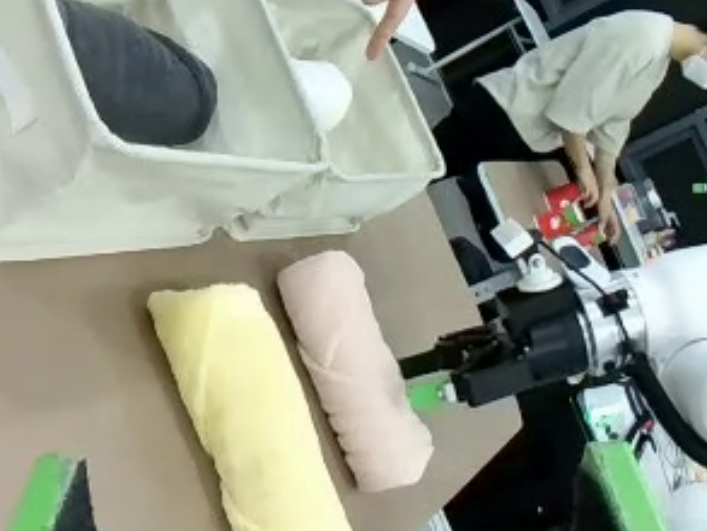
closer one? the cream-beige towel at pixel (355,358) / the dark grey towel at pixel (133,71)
dark grey towel
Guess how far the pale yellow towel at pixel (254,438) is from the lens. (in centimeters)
57.3
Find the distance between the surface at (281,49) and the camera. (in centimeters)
68.1
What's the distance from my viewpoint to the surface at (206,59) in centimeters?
69.7
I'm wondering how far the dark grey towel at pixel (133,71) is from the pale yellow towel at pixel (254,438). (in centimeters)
26.3
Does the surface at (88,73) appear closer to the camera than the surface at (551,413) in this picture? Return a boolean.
True
